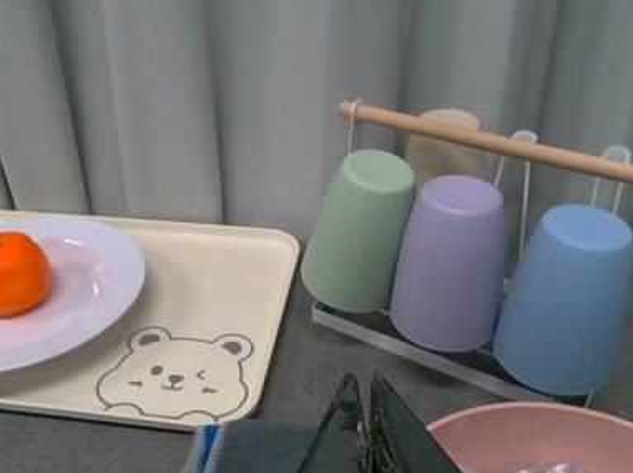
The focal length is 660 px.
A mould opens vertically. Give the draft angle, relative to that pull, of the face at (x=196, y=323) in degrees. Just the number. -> 89
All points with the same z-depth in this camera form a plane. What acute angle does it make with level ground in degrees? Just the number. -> 60
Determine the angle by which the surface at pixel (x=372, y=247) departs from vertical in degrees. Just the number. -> 1
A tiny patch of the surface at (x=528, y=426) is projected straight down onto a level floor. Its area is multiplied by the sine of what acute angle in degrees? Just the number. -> 12
